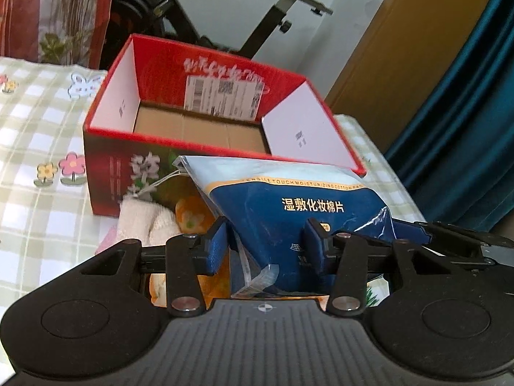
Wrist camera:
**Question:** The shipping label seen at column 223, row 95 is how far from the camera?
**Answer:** Maybe 446 mm.

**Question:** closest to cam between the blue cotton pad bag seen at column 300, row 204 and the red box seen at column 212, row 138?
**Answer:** Closer: the blue cotton pad bag

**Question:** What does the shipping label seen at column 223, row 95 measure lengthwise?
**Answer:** Around 130 mm long.

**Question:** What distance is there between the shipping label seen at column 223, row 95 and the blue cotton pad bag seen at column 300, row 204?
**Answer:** Roughly 326 mm.

